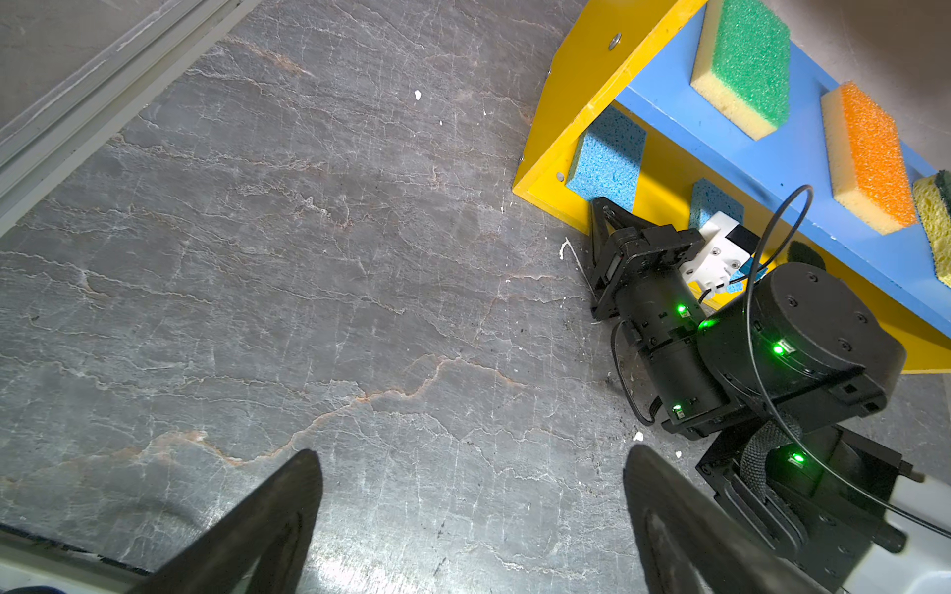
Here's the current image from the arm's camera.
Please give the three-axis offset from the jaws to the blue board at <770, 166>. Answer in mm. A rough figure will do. It needs 230 millimeters to the right, 48 millimeters up and 200 millimeters forward.
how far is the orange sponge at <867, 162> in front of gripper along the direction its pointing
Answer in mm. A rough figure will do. About 217 millimeters.
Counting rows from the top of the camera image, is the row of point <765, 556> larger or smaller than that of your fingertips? The row number is larger for point <765, 556>.
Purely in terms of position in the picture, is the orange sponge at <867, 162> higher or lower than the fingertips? In the picture, the orange sponge at <867, 162> appears higher than the fingertips.
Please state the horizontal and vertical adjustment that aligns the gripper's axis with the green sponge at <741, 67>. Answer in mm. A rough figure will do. To center the green sponge at <741, 67> on the tool axis, the gripper moves 192 millimeters to the right and 109 millimeters up.
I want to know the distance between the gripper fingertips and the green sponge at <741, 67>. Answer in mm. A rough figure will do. It's 304 millimeters.
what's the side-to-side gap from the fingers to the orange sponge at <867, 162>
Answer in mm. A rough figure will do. 324 millimeters to the right.
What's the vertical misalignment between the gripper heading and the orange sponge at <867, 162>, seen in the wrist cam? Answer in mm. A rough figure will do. 48 millimeters up in the wrist view.
